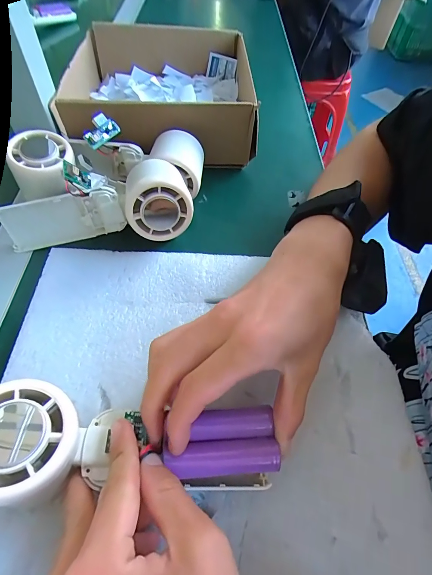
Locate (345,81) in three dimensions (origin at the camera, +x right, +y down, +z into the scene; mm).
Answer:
(481, -768, 1210)

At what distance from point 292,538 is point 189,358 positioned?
0.396ft

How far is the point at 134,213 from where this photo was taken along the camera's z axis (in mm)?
272

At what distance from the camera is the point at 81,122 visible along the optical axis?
328 millimetres

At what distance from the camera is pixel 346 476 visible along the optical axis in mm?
204

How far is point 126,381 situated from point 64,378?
4.3cm

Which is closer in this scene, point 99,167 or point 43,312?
point 43,312

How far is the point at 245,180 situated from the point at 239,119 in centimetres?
6.5

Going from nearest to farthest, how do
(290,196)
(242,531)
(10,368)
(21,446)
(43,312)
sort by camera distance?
1. (21,446)
2. (242,531)
3. (10,368)
4. (43,312)
5. (290,196)

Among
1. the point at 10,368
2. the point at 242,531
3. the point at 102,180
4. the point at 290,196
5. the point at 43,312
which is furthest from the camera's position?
the point at 290,196

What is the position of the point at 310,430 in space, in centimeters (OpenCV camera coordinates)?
(6.3, 9.6, 21.9)

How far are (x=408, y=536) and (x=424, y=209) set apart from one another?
221 mm

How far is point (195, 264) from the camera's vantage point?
0.286 metres

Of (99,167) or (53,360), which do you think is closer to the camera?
(53,360)

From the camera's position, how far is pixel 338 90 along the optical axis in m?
1.223

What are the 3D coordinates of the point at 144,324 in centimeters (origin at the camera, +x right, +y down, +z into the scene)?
(-5.6, 2.9, 25.5)

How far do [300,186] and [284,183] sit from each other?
1.9 centimetres

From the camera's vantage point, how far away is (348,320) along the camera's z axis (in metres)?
0.266

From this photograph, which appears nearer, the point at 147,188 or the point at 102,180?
the point at 147,188

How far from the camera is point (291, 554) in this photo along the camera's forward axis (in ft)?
0.596

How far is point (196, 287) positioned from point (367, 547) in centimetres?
20.1

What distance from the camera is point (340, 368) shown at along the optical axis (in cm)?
24.0

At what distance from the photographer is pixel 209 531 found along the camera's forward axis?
135 mm
